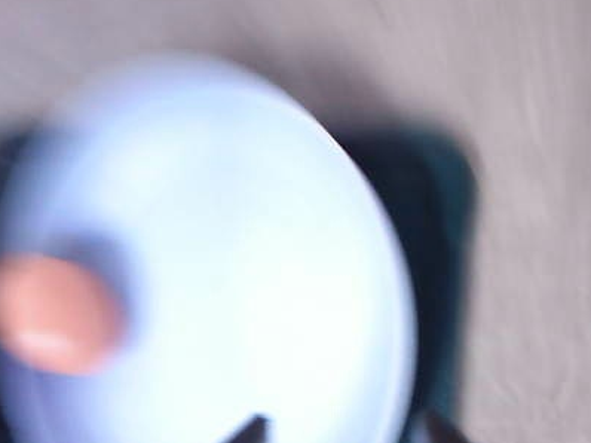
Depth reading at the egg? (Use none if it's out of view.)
I'd say 0.273 m.
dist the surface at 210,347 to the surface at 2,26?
It's about 0.188 m.
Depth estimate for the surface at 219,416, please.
The surface at 219,416 sits about 0.270 m away.
